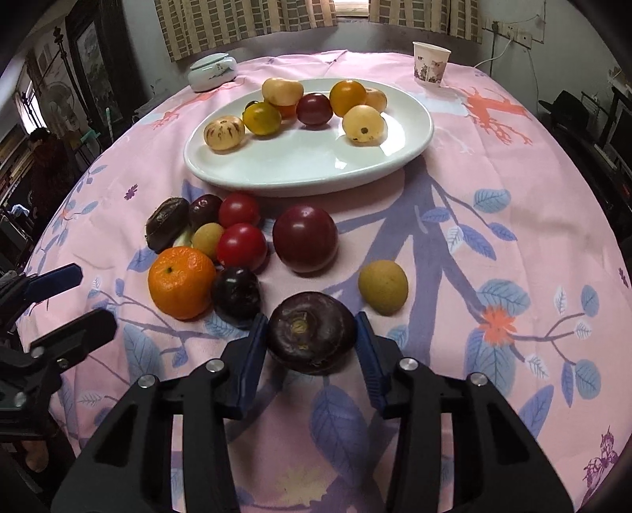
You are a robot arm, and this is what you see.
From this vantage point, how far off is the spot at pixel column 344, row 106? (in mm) approx. 204 millimetres
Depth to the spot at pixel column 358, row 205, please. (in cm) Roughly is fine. approx. 18 centimetres
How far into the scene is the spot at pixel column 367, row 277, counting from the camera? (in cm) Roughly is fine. approx. 12 centimetres
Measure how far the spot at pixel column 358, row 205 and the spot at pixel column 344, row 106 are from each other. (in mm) approx. 113 millimetres
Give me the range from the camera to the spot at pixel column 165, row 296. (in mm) approx. 114 millimetres
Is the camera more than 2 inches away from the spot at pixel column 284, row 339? yes
